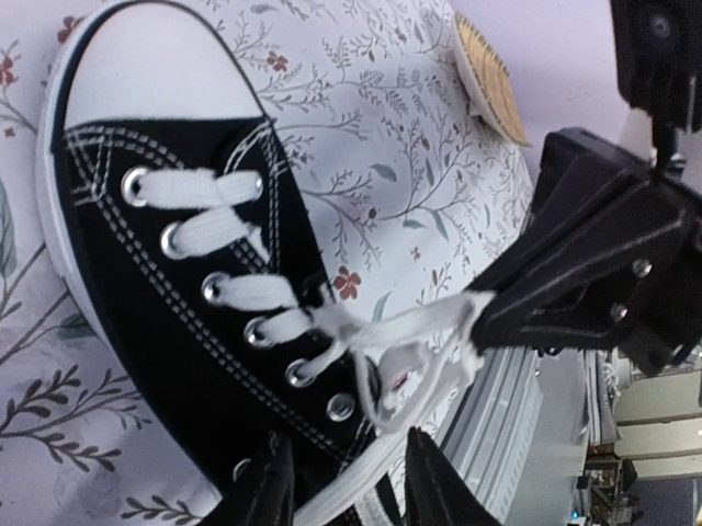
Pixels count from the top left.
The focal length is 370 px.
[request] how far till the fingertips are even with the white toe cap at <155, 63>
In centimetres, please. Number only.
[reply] 3.9
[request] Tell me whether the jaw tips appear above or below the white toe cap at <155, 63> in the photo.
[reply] below
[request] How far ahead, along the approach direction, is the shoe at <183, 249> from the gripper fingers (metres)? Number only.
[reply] 0.016
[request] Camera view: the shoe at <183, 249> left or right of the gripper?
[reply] left
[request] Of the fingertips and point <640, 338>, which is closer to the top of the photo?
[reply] point <640, 338>
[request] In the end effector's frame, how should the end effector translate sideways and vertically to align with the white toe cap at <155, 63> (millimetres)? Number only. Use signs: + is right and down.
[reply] -55, -100
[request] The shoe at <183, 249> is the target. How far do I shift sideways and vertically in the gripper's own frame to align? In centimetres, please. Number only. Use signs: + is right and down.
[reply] -4.1, -5.2
